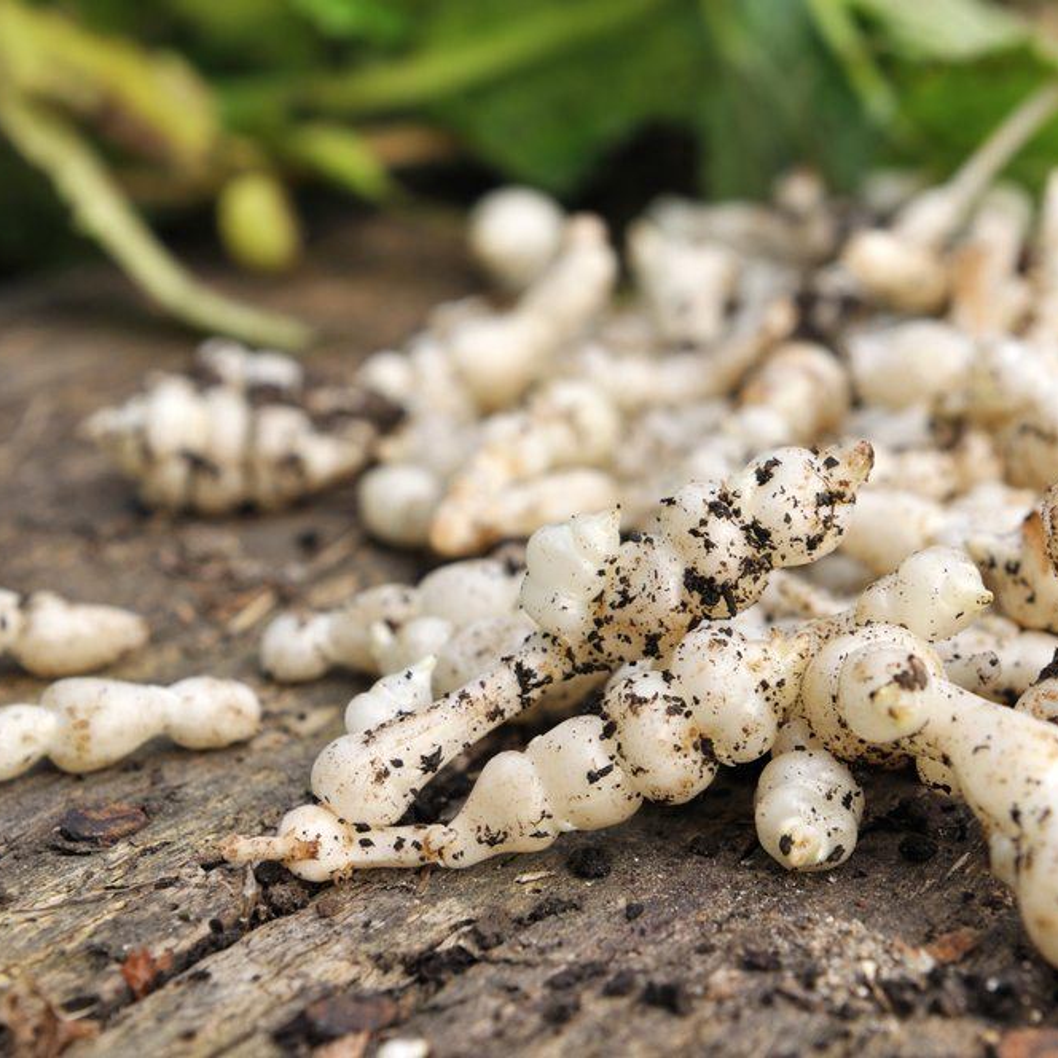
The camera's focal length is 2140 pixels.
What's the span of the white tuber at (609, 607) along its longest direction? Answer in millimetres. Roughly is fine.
62 mm, roughly.
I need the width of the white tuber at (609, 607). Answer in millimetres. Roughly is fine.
About 15 mm, judging by the image.
